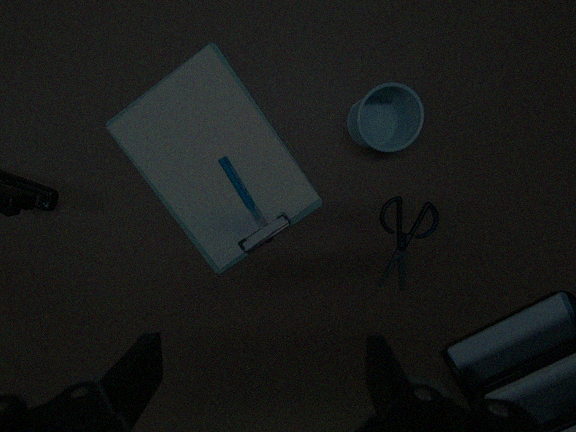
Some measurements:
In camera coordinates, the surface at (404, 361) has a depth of 63.1 centimeters.
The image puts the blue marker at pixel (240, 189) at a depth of 56.3 centimeters.
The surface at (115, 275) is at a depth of 60.8 centimeters.
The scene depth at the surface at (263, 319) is 62.0 centimeters.
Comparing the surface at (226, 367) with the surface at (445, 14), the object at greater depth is the surface at (226, 367).
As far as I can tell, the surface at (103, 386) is 11.1 centimeters from the camera.
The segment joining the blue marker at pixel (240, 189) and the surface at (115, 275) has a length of 27.4 centimeters.
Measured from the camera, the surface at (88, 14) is 53.4 centimeters away.
